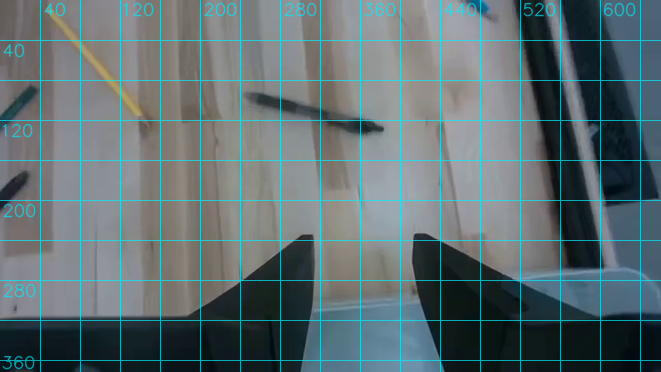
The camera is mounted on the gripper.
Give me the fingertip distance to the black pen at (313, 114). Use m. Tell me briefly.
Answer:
The distance separating the black pen at (313, 114) from the fingertips is 0.246 metres.
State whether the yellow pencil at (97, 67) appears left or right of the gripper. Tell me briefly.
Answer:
To bring the tool in line with the yellow pencil at (97, 67), nudge it left.
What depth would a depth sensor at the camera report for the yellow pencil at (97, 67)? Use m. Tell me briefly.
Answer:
Relative to the camera, the yellow pencil at (97, 67) sits at a depth of 0.344 metres.
